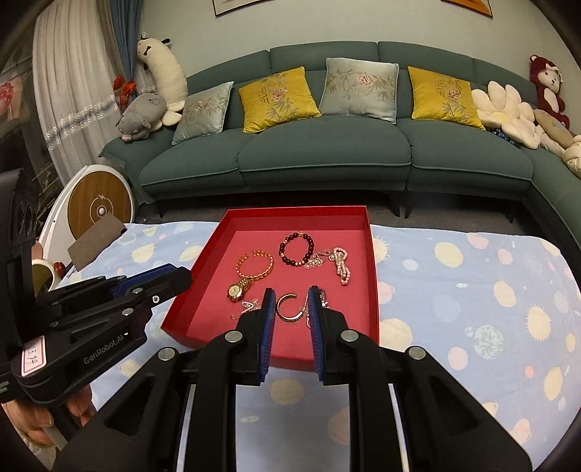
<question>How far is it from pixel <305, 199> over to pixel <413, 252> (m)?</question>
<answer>0.912</answer>
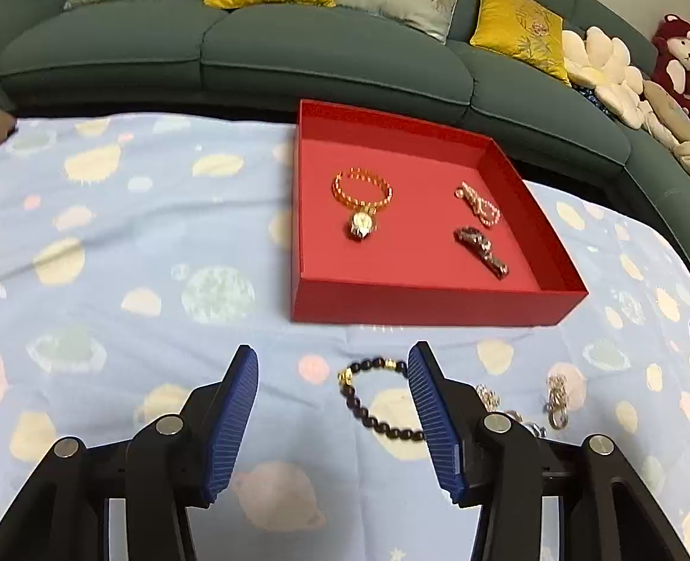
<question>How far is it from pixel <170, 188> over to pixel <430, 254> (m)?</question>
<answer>0.239</answer>
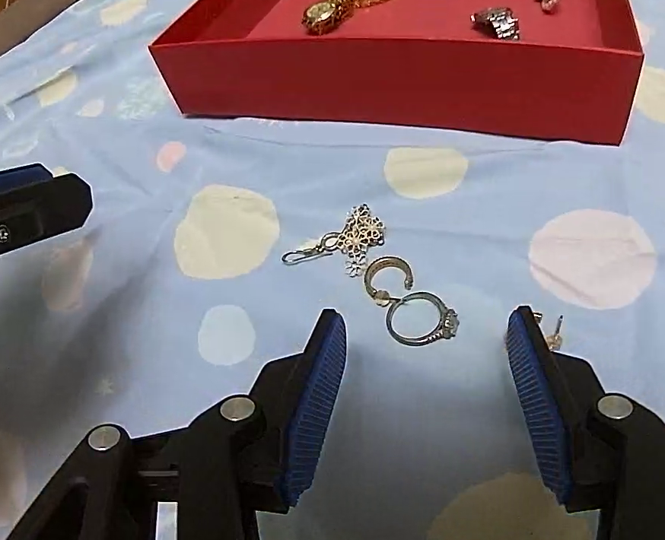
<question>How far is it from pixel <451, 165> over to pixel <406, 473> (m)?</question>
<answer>0.123</answer>
